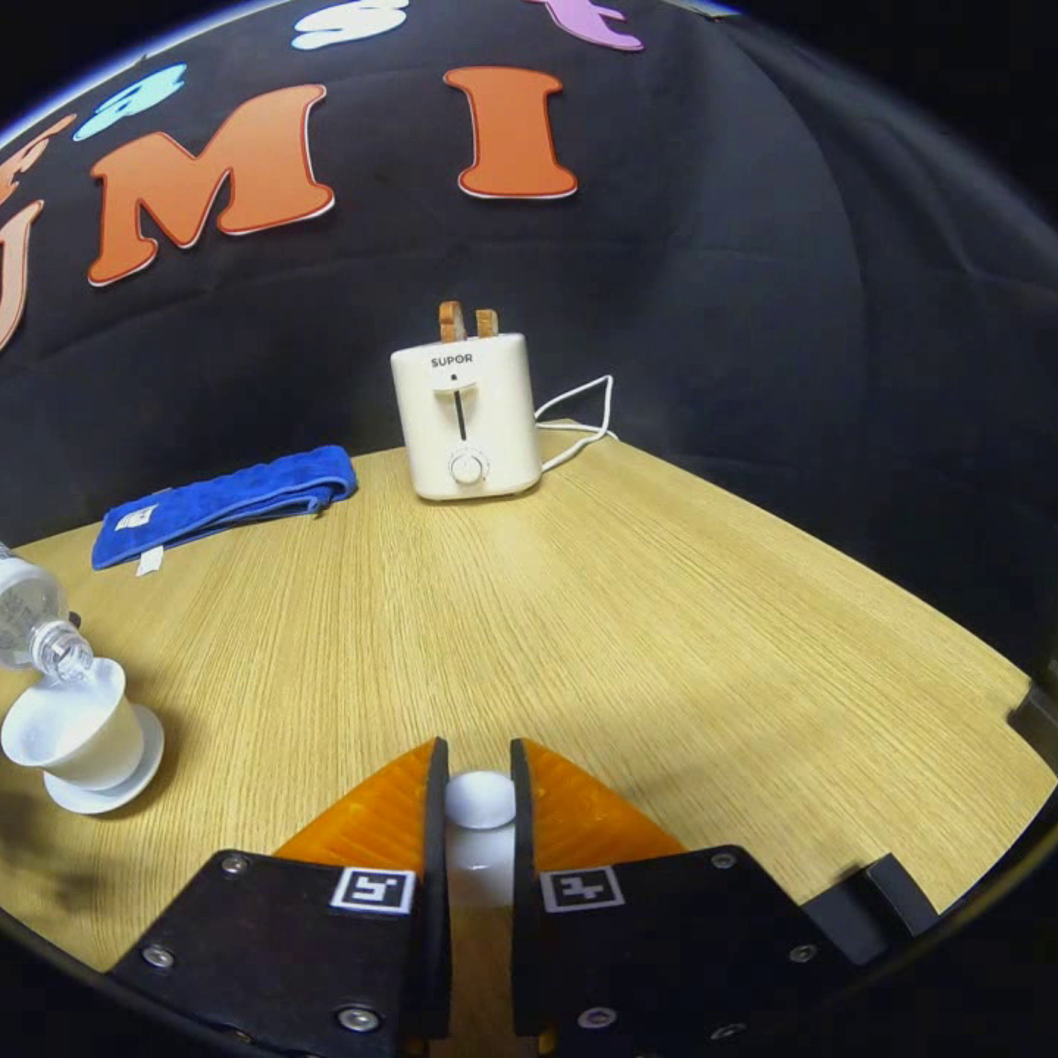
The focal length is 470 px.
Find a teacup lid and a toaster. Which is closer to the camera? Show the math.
Teacup lid: at (478, 804), depth: about 11.0 cm
Toaster: at (469, 415), depth: about 40.9 cm
Comparison: 11.0 < 40.9
Closer: teacup lid
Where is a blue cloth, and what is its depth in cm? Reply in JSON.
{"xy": [221, 501], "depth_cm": 49.8}
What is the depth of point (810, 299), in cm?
47.6
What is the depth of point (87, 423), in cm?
52.2
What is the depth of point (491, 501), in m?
0.453
